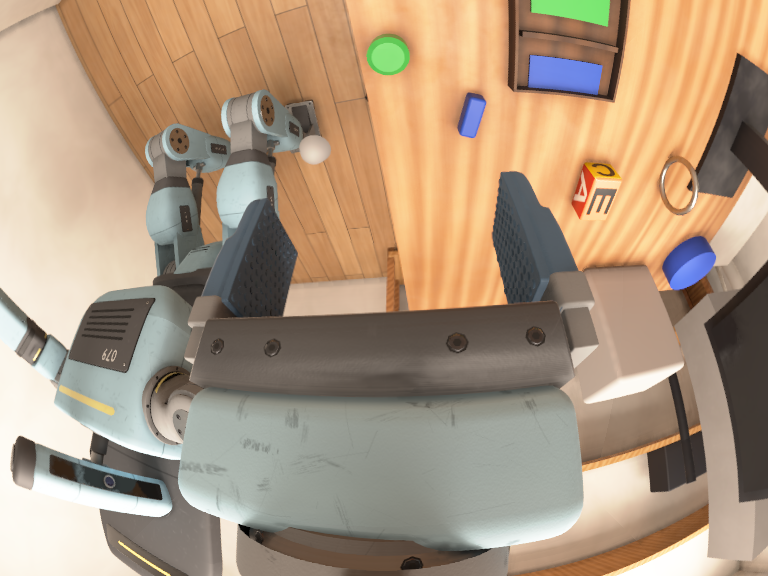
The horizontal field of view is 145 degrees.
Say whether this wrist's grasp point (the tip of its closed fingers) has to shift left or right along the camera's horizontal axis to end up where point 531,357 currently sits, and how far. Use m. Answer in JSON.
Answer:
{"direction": "right", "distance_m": 0.031}

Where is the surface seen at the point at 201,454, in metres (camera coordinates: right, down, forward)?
(-0.043, 0.039, 0.055)

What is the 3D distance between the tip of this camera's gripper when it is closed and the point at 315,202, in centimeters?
154.6

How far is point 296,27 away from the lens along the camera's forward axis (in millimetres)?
807

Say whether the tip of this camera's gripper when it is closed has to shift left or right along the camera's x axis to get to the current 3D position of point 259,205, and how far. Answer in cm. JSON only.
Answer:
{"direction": "left", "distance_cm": 5.3}

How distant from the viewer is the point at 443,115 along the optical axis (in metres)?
0.30

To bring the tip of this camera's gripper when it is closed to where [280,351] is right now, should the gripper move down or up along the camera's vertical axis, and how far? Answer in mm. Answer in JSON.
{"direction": "down", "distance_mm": 47}

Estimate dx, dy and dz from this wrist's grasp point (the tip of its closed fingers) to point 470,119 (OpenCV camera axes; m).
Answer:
(0.092, -0.149, 0.155)

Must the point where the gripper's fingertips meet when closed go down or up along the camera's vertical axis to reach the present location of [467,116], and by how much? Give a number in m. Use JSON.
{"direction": "up", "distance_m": 0.151}

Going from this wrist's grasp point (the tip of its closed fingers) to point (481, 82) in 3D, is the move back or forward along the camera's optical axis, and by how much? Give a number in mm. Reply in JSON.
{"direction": "forward", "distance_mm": 135}

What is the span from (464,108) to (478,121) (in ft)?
0.07

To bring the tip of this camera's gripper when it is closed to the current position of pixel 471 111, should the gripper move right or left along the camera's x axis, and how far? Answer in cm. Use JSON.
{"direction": "right", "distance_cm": 9.2}

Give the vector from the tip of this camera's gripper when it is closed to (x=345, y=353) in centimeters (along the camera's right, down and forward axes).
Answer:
(-0.9, 4.6, -6.2)

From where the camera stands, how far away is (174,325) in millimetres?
435

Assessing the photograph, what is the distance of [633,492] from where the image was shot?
3.309ft

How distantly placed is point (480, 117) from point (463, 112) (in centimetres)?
2.0

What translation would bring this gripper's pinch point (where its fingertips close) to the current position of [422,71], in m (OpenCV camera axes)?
(0.039, -0.194, 0.131)

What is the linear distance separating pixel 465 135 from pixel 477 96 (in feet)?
0.16

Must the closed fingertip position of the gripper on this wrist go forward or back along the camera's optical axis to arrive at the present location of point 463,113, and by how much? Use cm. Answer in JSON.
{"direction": "forward", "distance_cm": 15.7}

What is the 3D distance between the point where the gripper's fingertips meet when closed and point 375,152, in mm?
1320
